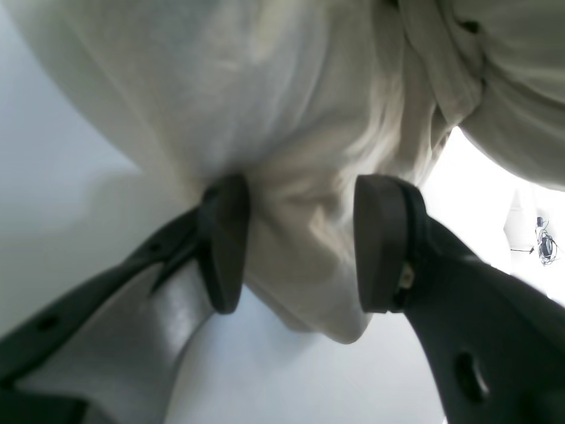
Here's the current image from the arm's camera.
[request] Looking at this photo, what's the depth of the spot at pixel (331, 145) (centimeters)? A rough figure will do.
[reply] approximately 11 cm
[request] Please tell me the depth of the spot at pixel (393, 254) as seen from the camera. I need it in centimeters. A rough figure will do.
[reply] approximately 8 cm
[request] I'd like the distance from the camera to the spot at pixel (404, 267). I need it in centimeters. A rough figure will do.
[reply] approximately 8 cm
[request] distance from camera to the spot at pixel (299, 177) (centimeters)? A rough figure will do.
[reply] approximately 11 cm
